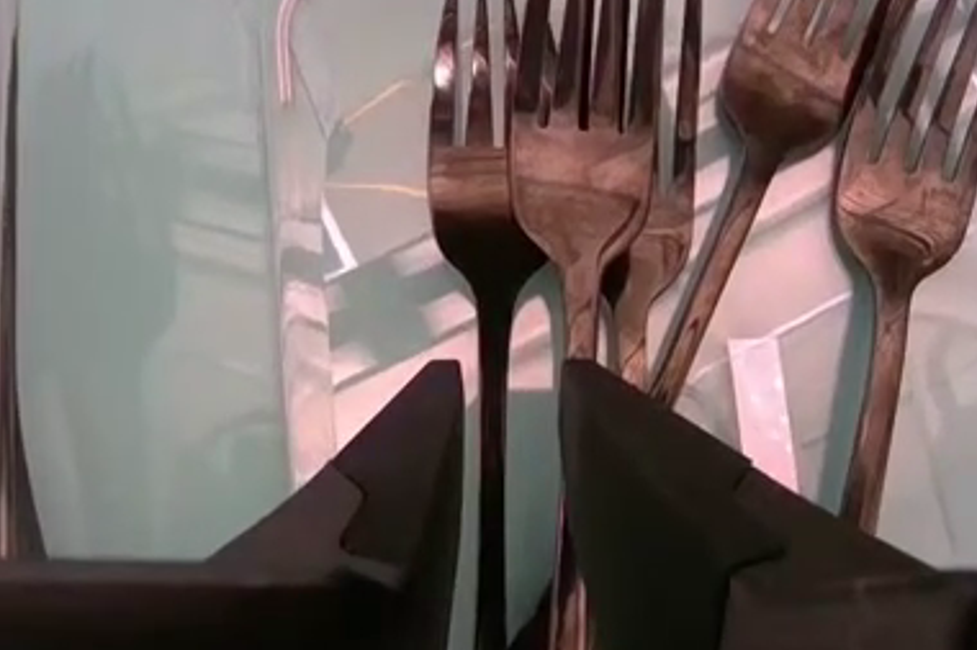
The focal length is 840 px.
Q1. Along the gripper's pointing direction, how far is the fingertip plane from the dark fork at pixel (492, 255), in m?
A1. 0.044 m

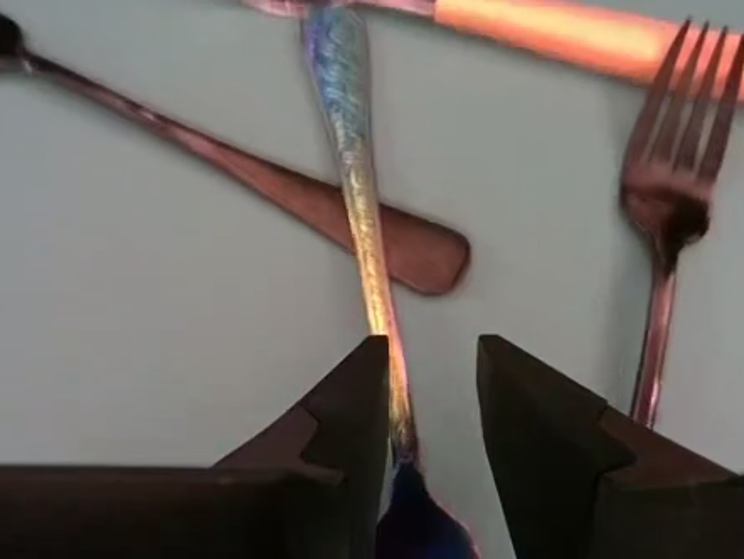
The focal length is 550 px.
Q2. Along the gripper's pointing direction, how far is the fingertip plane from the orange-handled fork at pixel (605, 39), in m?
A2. 0.077 m

